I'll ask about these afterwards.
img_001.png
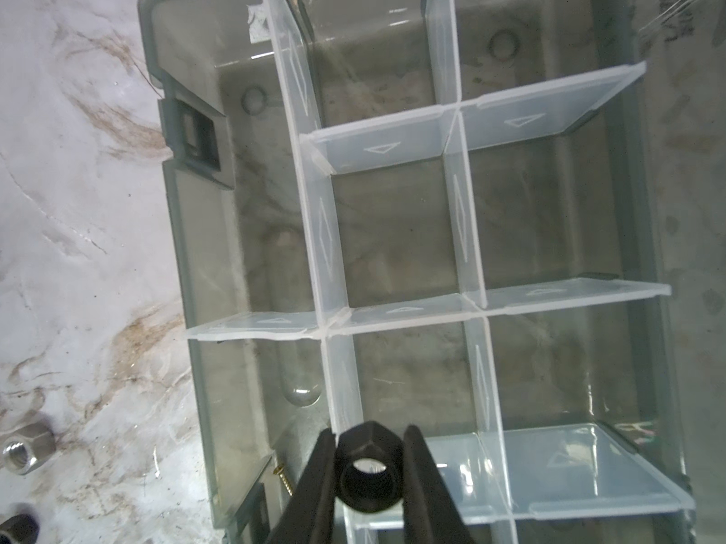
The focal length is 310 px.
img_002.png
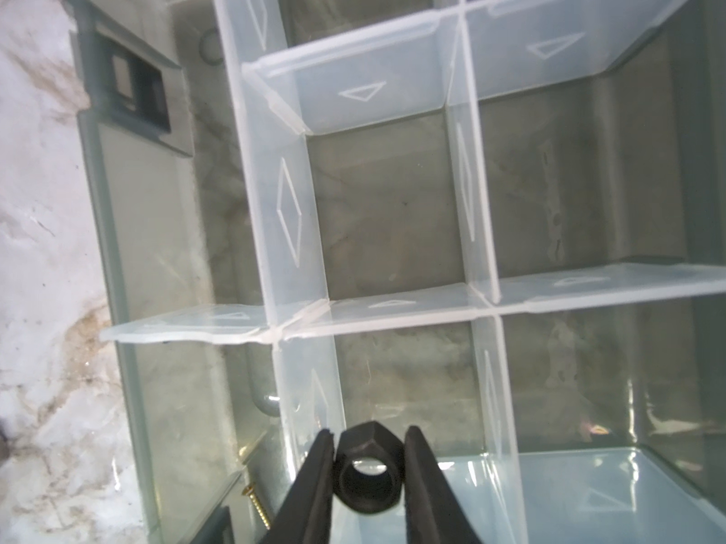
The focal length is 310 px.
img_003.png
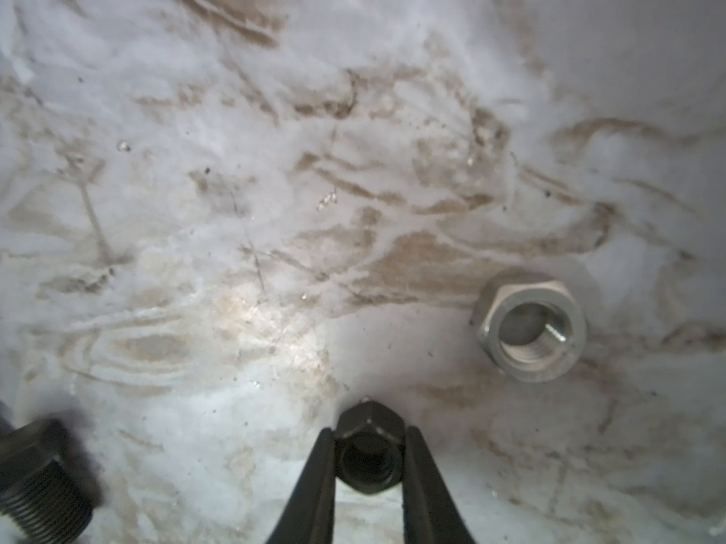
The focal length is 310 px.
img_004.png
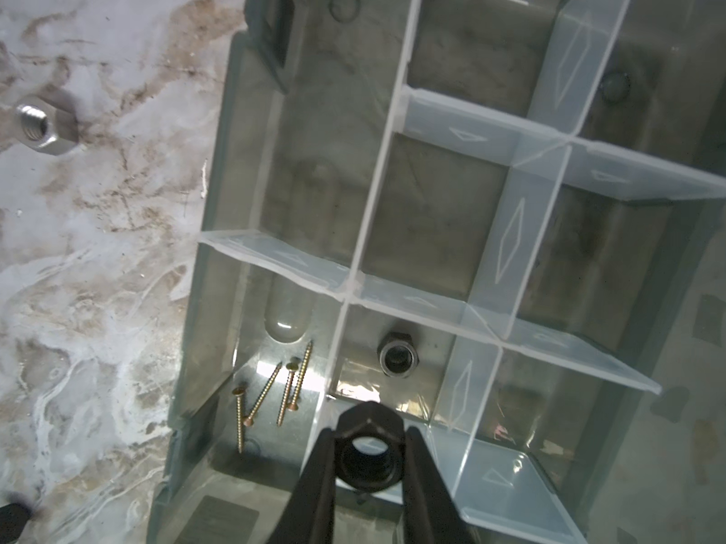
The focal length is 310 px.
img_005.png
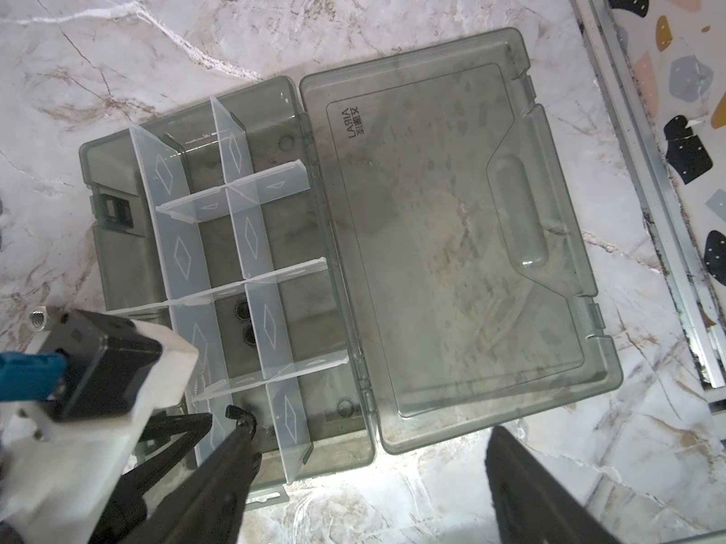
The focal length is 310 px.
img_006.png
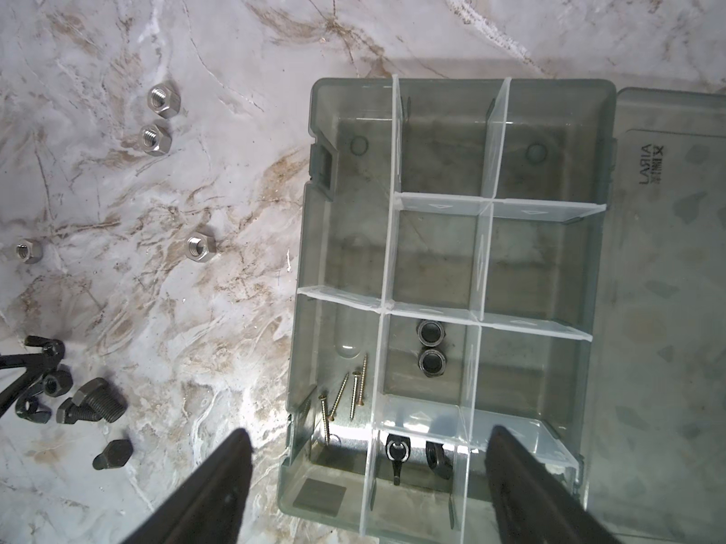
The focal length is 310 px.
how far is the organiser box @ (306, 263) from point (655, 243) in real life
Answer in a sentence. The vector from point (655, 243) to the organiser box @ (306, 263) has a length of 257 mm.
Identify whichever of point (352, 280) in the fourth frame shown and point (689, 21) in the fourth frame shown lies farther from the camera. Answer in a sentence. Of point (352, 280) in the fourth frame shown and point (689, 21) in the fourth frame shown, the one with the larger depth is point (689, 21) in the fourth frame shown.
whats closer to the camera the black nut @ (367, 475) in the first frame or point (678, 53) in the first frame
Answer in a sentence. Of the black nut @ (367, 475) in the first frame and point (678, 53) in the first frame, the lower depth value goes to the black nut @ (367, 475) in the first frame.
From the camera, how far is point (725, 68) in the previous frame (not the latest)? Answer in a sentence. From where the picture was taken, point (725, 68) in the previous frame (not the latest) is about 235 mm away.
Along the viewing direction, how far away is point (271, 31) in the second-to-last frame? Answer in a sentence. Point (271, 31) in the second-to-last frame sits 309 mm from the camera.
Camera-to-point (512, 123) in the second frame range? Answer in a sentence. The distance between the lens and point (512, 123) in the second frame is 129 mm.
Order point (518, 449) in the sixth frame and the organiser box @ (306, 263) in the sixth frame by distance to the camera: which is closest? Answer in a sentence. Of point (518, 449) in the sixth frame and the organiser box @ (306, 263) in the sixth frame, the lower depth value goes to point (518, 449) in the sixth frame.
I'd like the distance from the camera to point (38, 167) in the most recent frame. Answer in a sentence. The z-distance from the camera to point (38, 167) in the most recent frame is 326 mm.
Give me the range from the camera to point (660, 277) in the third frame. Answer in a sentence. Seen from the camera, point (660, 277) in the third frame lies at a depth of 77 mm.
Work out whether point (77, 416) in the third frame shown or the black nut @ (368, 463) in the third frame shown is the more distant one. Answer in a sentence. For point (77, 416) in the third frame shown versus the black nut @ (368, 463) in the third frame shown, the deeper object is point (77, 416) in the third frame shown.
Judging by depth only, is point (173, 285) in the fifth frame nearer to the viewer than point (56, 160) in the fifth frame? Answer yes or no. yes
